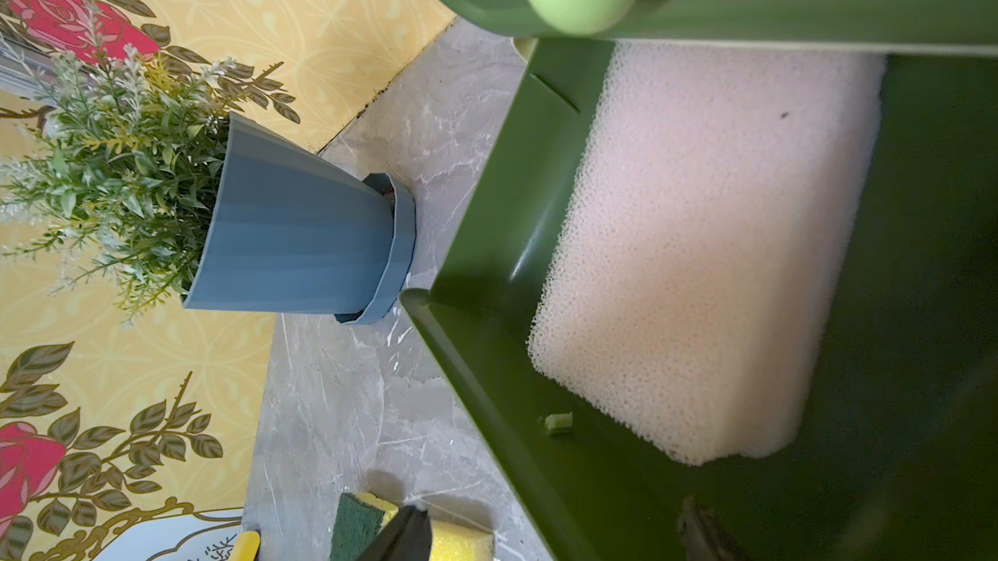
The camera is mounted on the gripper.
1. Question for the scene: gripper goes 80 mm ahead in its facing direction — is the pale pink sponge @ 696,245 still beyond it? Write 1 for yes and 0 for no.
0
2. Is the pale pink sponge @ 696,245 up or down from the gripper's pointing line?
Up.
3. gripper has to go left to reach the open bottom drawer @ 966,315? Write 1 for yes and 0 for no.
0
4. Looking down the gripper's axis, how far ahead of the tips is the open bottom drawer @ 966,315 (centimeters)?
Roughly 3.4 cm.
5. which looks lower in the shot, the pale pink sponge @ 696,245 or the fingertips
The fingertips.
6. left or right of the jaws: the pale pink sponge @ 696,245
Right.
